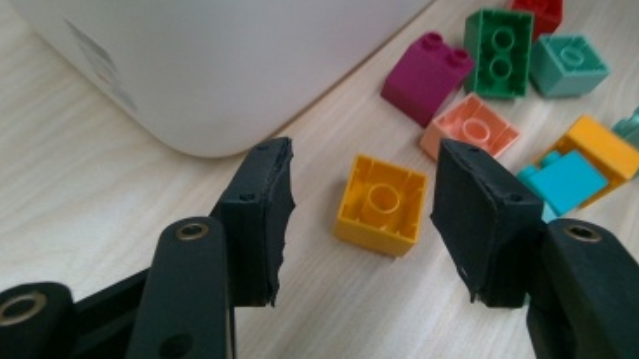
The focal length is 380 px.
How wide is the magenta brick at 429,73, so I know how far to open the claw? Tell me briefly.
Around 0.04 metres, I'd say.
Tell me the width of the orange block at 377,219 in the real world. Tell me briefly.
0.03 metres or so.
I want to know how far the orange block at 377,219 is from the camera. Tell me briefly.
0.15 metres, roughly.
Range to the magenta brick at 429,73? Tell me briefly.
Somewhere near 0.19 metres.
